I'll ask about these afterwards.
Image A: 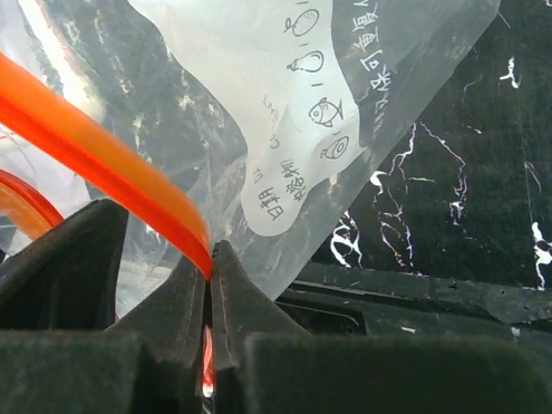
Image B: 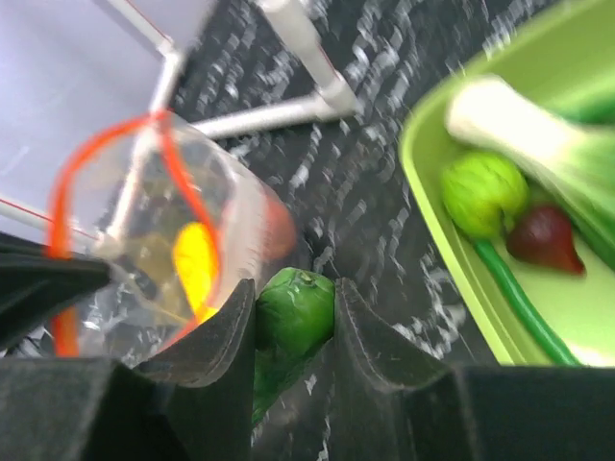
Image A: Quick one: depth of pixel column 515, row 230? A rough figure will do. Around 12 inches.
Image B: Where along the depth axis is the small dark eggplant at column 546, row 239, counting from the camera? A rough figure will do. Around 12 inches.
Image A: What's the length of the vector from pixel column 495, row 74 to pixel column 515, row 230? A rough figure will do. ~4 inches
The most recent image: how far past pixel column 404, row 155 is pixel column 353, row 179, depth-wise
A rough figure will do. by 5 inches
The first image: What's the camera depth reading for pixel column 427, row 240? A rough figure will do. 13 inches.
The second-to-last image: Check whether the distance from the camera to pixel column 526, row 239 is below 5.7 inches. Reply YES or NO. NO.
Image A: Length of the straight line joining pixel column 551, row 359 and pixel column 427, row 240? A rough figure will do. It's about 4 inches.
